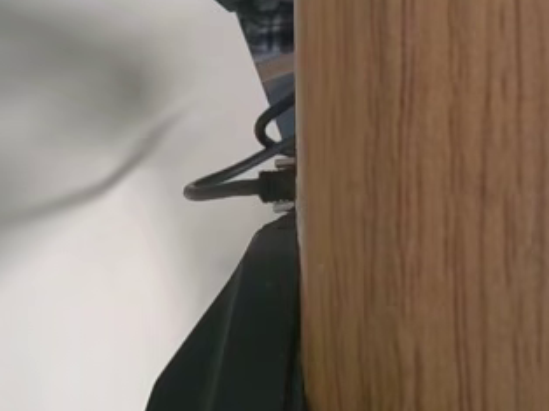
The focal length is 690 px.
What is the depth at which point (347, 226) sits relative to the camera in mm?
61

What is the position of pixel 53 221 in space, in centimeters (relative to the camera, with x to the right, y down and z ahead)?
(-9.4, 0.6, 31.1)

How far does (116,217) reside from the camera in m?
0.355

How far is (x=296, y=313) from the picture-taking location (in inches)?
2.86

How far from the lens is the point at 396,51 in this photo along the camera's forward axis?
59 millimetres

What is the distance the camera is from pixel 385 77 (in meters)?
0.059

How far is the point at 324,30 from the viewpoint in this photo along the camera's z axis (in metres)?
0.063

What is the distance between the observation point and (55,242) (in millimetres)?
308

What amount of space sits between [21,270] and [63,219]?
0.127ft

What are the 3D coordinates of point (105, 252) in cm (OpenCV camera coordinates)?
(-7.8, 2.2, 33.9)

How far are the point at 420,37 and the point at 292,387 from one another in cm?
3.4

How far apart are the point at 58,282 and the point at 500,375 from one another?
0.882ft

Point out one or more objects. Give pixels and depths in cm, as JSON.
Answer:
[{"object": "wood grain", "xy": [467, 167], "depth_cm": 5.7}]

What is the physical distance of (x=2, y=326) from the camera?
266 millimetres
